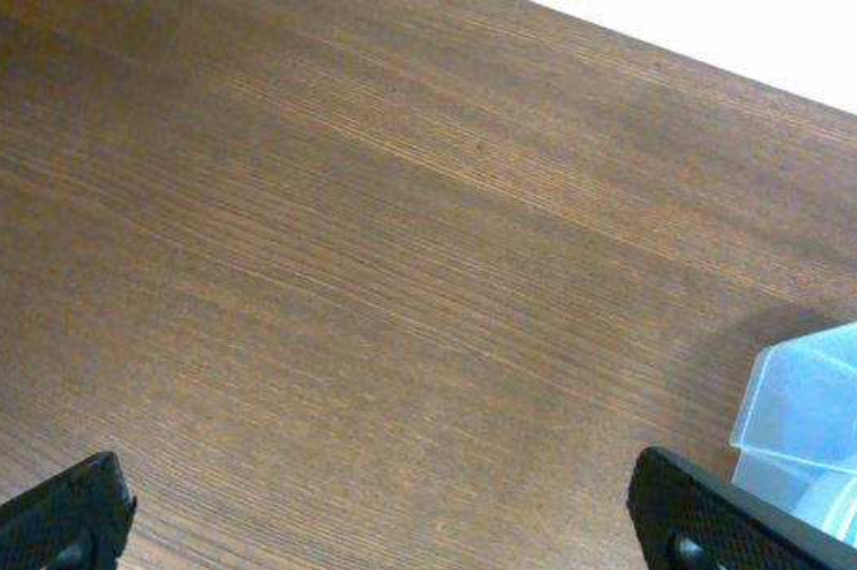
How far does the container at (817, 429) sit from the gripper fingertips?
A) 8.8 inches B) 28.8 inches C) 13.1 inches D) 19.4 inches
C) 13.1 inches
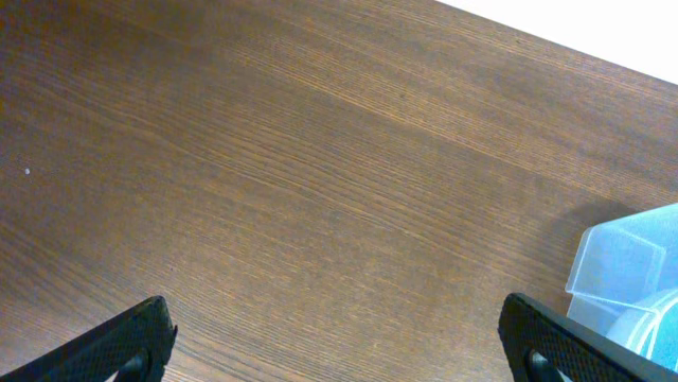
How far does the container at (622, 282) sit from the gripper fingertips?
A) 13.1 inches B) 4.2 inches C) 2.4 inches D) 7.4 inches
A) 13.1 inches
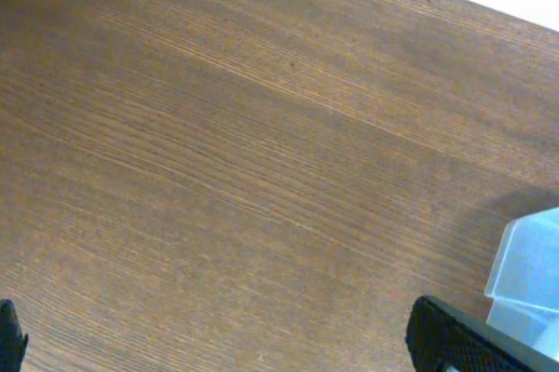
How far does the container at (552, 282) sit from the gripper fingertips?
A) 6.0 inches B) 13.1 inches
B) 13.1 inches
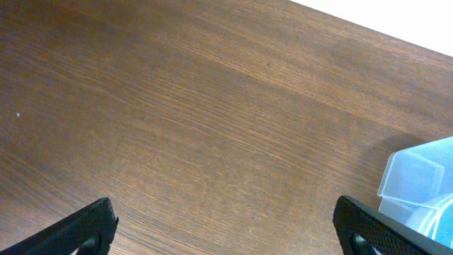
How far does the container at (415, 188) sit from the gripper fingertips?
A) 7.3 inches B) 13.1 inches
B) 13.1 inches
